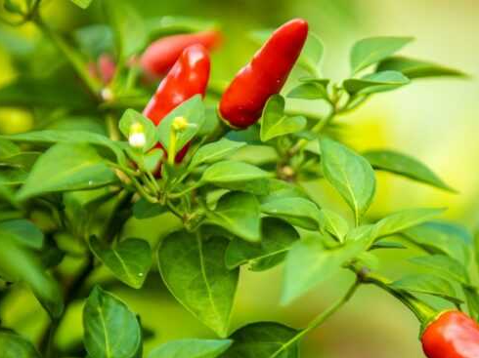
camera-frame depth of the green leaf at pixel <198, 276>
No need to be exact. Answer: Its depth is about 16 in.
